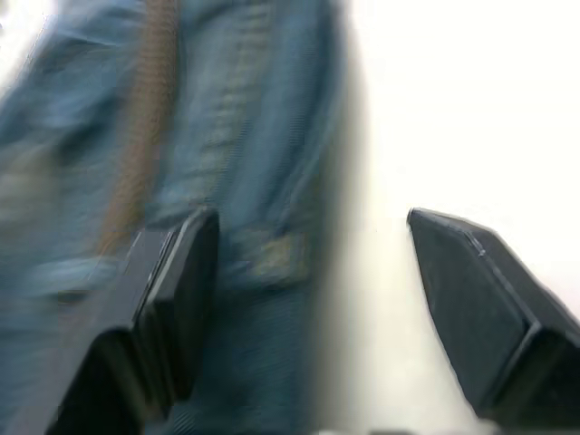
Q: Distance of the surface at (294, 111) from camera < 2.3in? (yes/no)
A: no
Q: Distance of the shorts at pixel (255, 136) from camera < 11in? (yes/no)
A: yes
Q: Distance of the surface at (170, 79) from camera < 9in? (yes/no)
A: yes
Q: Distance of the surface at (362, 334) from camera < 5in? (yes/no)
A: yes
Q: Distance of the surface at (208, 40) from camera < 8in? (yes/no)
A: yes
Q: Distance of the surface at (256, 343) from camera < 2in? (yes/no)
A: no
